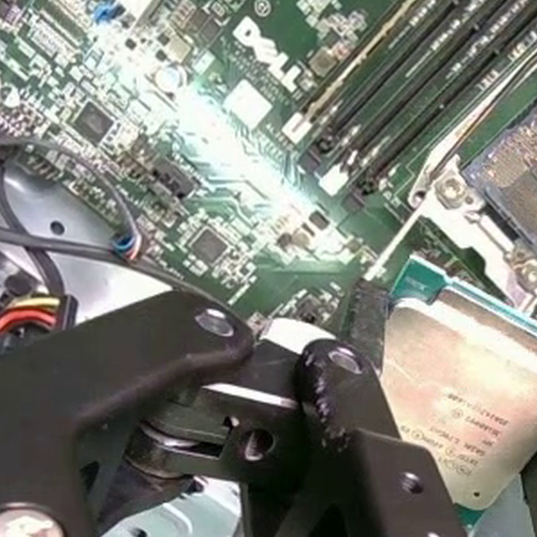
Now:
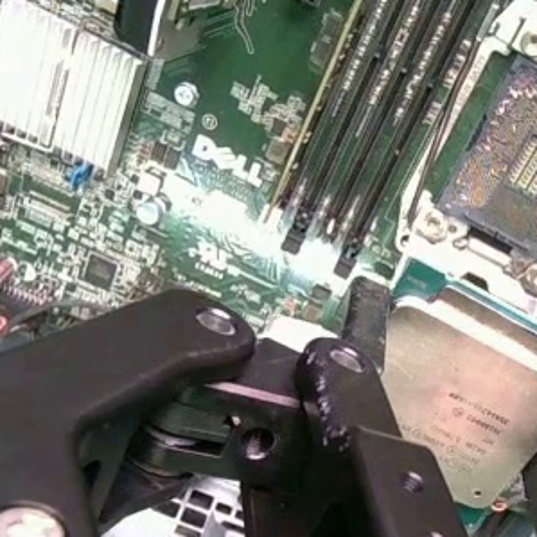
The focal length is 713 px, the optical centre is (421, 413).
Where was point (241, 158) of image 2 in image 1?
[282, 57]
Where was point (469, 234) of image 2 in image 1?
[483, 210]
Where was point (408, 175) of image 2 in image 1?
[444, 132]
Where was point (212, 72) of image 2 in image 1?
out of view
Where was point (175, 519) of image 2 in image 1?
hidden
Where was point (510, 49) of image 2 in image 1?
out of view
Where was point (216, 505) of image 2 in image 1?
hidden
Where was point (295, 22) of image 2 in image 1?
out of view
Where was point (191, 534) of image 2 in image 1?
hidden
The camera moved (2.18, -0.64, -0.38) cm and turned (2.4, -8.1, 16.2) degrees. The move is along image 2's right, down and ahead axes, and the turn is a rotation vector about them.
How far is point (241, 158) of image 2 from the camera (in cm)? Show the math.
In image 1: (282, 57)
Lens distortion: small
Corrected for the turn = (282, 57) rotated by (-2.4, 8.1, -16.2) degrees = (300, 138)
Shift in x = 300 - 241 = 59 px
Pixels from centre = 300 - 421 = -121 px
Depth = (focal length × move right - pixels from centre × move ahead) / shift = (713 × 2.18 - (-121) × (-0.38)) / 59 = (1554.34 - 45.98) / 59 = 1508.36 / 59 = 25.6 cm
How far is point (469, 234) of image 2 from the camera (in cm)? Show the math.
In image 1: (483, 210)
Lens distortion: small
Corrected for the turn = (483, 210) rotated by (-2.4, 8.1, -16.2) degrees = (528, 215)
Shift in x = 528 - 469 = 59 px
Pixels from centre = 528 - 421 = 107 px
Depth = (focal length × move right - pixels from centre × move ahead) / shift = (713 × 2.18 - 107 × (-0.38)) / 59 = (1554.34 - (-40.66)) / 59 = 1595 / 59 = 27.0 cm
